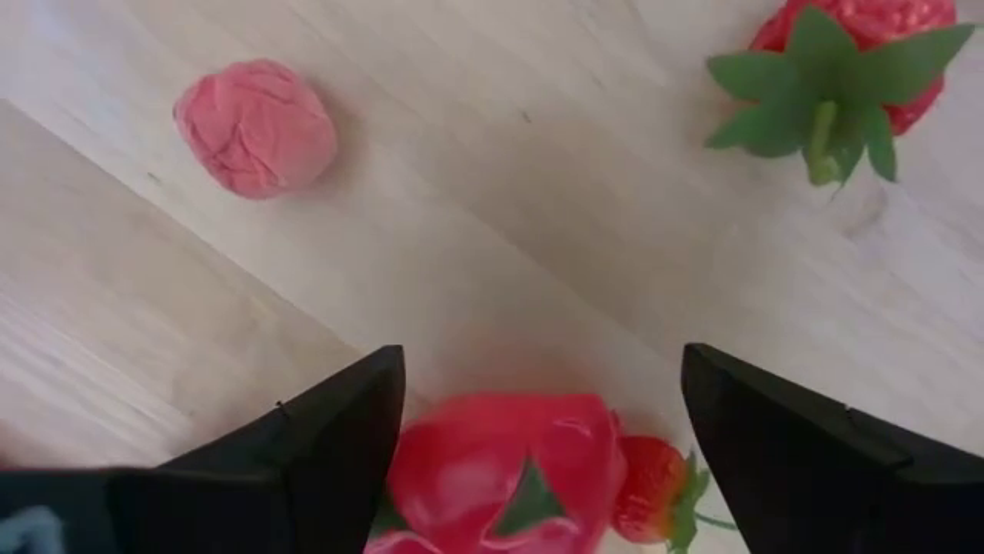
What is the true 3D distance from the pink ball at <257, 126> to the bigger strawberry at <840, 62>?
10 centimetres
For this image, determine the depth of the little strawberry at <654, 485>.
12 centimetres
